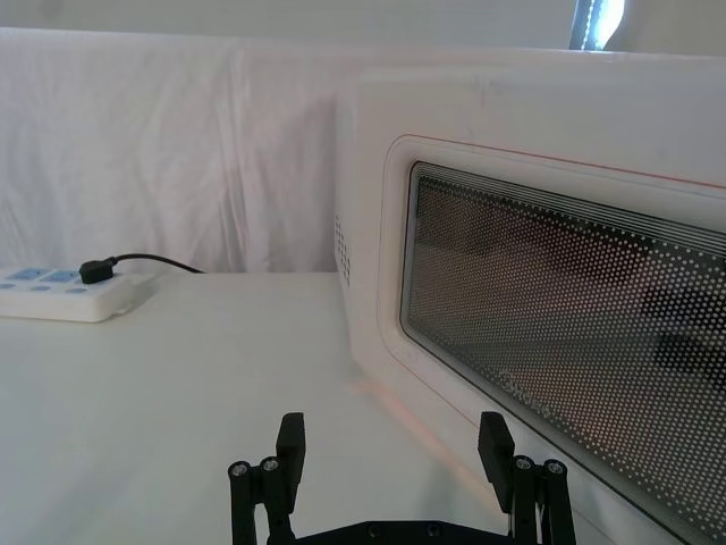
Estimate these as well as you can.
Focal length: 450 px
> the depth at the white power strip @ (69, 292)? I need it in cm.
That's 48.0 centimetres.
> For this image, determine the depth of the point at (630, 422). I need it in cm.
Its depth is about 17.5 centimetres.
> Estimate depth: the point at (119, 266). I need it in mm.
I'd say 627 millimetres.
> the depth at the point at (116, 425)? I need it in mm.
329 millimetres.
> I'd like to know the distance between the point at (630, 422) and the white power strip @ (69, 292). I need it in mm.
Estimated: 523 millimetres.
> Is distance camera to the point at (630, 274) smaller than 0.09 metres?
nope
